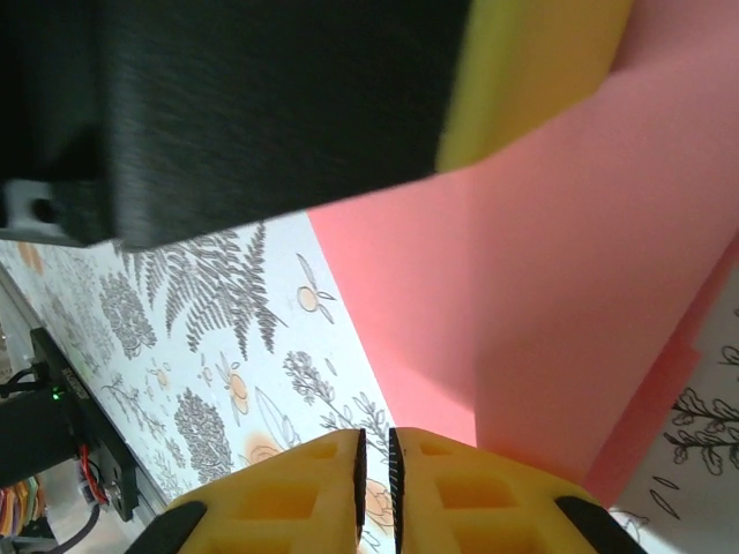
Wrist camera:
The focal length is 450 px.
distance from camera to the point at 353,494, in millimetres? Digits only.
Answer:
66
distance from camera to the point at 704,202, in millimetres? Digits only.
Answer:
66
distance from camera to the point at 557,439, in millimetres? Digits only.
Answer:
91
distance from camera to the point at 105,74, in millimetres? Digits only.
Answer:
41
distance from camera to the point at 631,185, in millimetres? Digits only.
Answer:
72
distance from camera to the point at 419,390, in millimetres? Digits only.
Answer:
114
